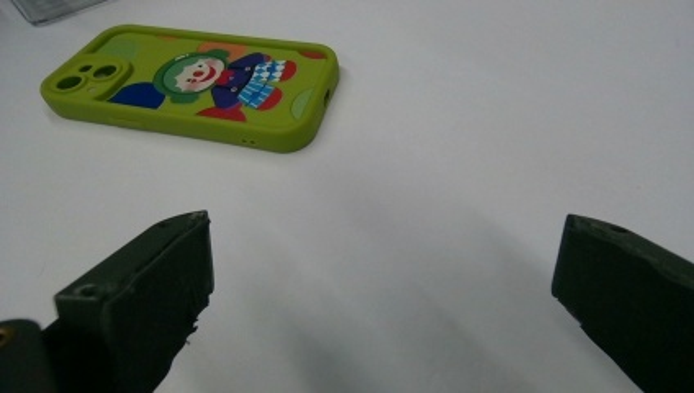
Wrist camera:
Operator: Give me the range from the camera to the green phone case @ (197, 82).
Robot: 19.0 cm
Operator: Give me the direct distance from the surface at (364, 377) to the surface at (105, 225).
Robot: 12.5 cm
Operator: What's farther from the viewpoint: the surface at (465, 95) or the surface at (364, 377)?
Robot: the surface at (465, 95)
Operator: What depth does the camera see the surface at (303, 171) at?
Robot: 16.7 cm
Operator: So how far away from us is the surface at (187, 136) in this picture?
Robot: 18.2 cm
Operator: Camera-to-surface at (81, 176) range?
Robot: 16.9 cm
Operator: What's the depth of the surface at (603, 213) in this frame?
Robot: 14.8 cm
